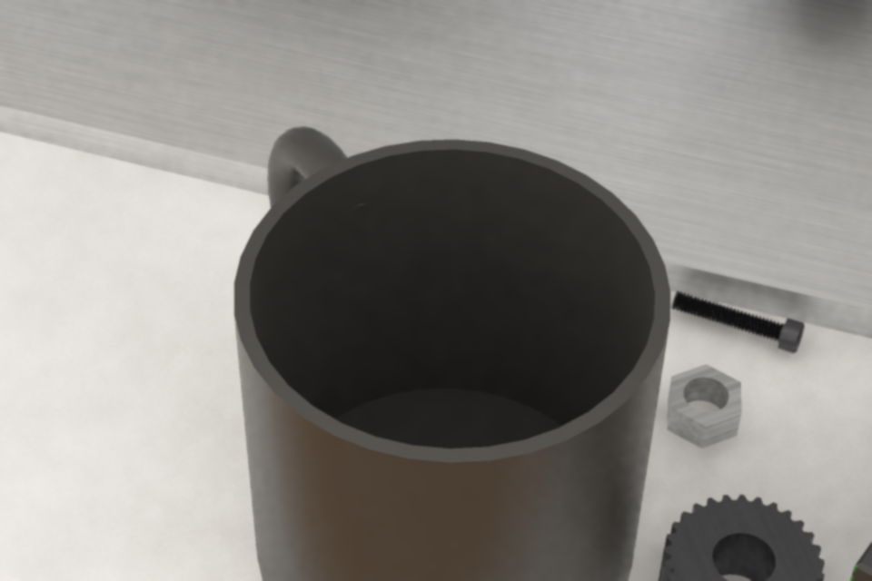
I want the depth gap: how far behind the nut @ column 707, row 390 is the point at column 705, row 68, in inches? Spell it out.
Three inches.
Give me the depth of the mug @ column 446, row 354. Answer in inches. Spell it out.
Seventeen inches.
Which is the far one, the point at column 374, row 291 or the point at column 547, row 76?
The point at column 547, row 76.
